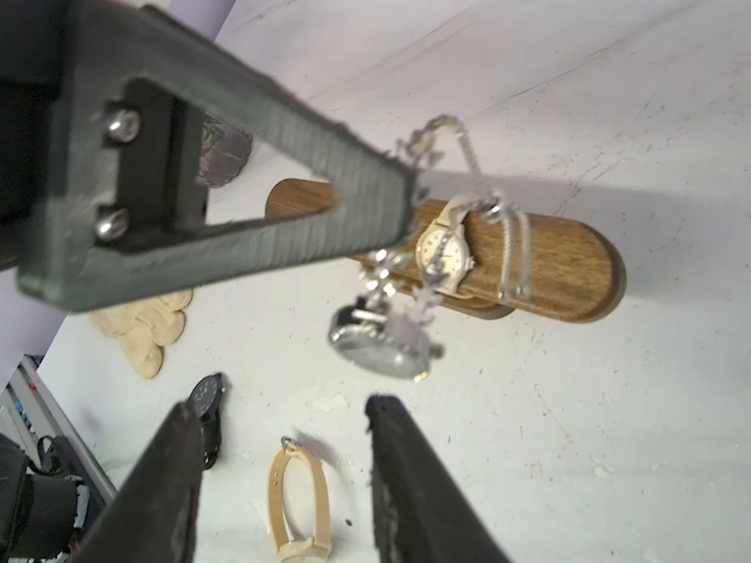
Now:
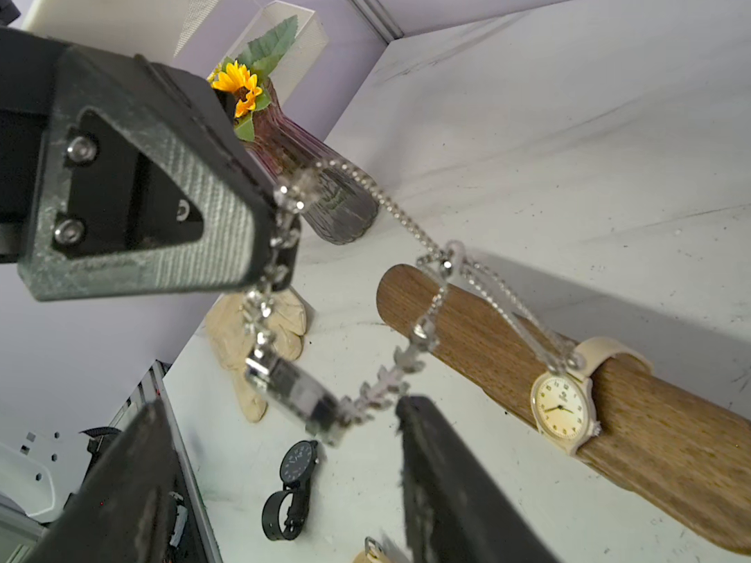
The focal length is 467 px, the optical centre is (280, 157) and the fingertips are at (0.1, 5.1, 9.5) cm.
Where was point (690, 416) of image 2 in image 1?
[537, 230]
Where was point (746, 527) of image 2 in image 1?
[583, 298]
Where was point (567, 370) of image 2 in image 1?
[443, 223]
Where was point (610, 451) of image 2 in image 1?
[482, 278]
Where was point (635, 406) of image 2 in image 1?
[497, 237]
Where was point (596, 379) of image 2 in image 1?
[466, 224]
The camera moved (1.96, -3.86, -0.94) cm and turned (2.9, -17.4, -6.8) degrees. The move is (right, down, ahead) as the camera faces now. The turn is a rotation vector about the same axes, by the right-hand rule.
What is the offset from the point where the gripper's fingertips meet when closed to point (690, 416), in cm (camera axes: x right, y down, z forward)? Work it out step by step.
Same point in image 1: (537, 230)
Lens distortion: small, but non-square pixels can throw off triangulation
Depth by eye ≈ 20.7 cm
Right of the camera ≈ 18.2 cm
Down from the camera ≈ 10.7 cm
From the fingertips = (right, down, depth) - fingertips = (18.2, 10.7, 20.7) - (0.1, 5.1, 9.5) = (18.1, 5.6, 11.2) cm
Between the fingers? no
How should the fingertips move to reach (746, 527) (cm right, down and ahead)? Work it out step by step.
Same point in image 1: (583, 298)
Lens distortion: small, but non-square pixels can throw off triangulation
Depth by eye ≈ 18.1 cm
Right of the camera ≈ 18.1 cm
Down from the camera ≈ 13.4 cm
From the fingertips = (right, down, depth) - fingertips = (18.1, 13.4, 18.1) - (0.1, 5.1, 9.5) = (18.0, 8.3, 8.6) cm
Between the fingers? no
